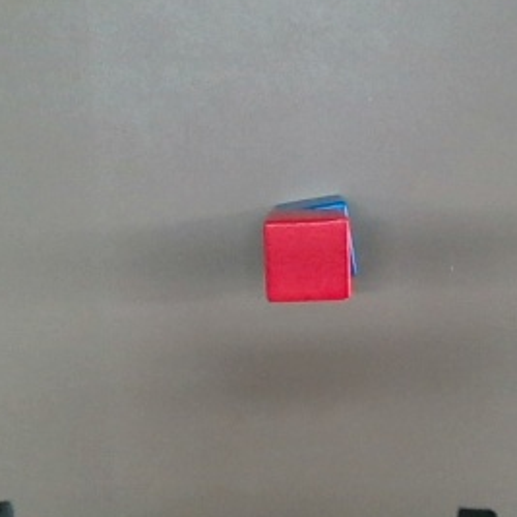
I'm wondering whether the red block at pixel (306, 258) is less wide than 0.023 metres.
no

